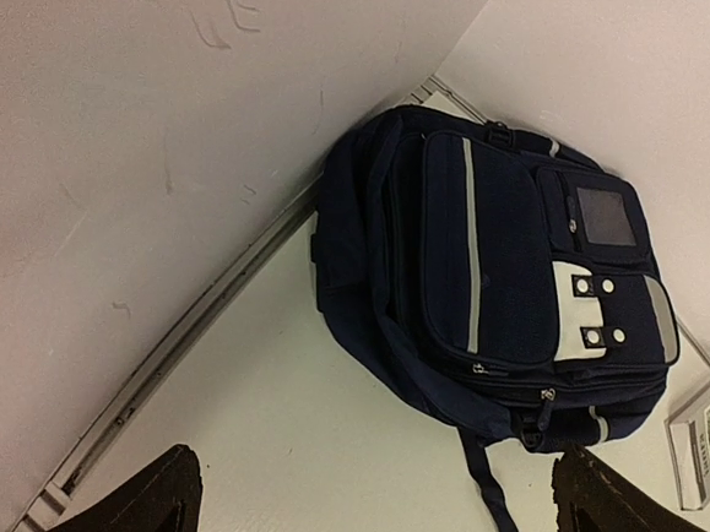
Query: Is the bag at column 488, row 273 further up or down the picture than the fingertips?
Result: Up
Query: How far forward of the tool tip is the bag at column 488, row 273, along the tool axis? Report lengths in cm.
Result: About 26.9 cm
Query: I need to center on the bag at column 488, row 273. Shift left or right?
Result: Right
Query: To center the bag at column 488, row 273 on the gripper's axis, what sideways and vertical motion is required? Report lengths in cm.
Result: Right: 9.6 cm and down: 8.5 cm
